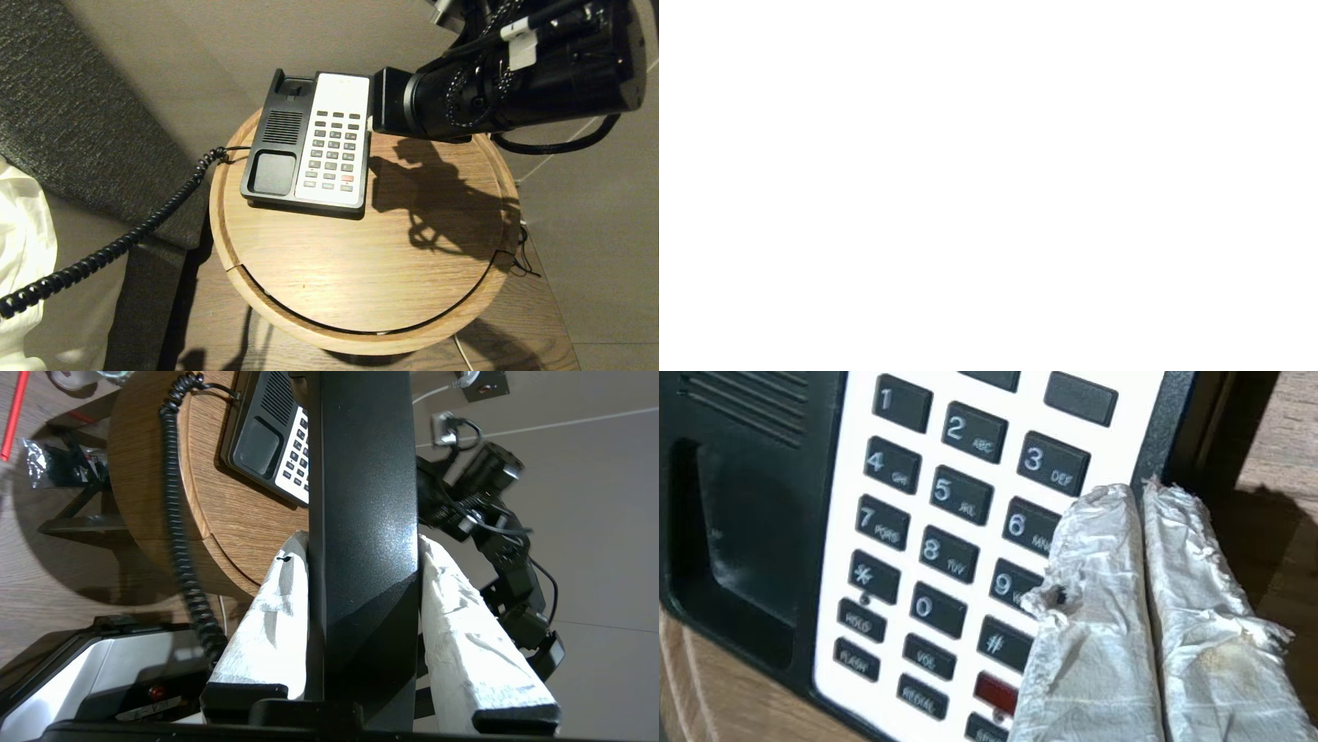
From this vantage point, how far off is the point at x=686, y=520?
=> about 21 centimetres
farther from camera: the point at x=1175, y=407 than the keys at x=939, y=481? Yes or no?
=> no
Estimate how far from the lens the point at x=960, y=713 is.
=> about 16 centimetres
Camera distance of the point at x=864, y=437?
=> about 16 centimetres
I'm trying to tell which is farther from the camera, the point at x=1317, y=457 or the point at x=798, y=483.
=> the point at x=798, y=483
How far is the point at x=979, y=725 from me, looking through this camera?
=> about 16 centimetres
